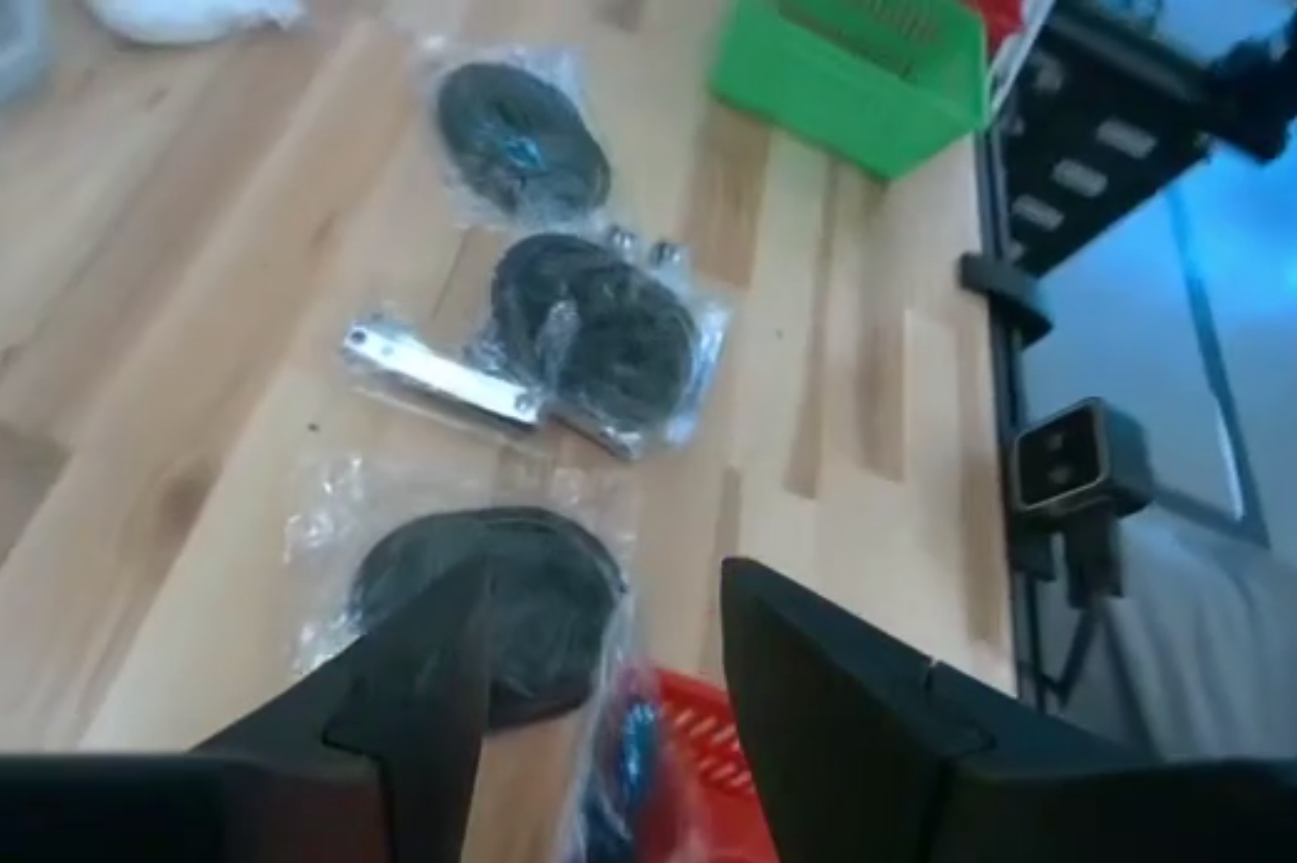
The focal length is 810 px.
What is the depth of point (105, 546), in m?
0.246
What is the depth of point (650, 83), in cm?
43.9
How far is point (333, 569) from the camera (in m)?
0.265
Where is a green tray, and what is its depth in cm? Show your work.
Position in the image: (864, 70)
Edges: (715, 89), (985, 89)
Apparent size = 985 - 715 = 270 px
True size ≈ 14.7 cm
Distance = focal length · true size / apparent size = 810 · 14.7 / 270 = 44.1 cm
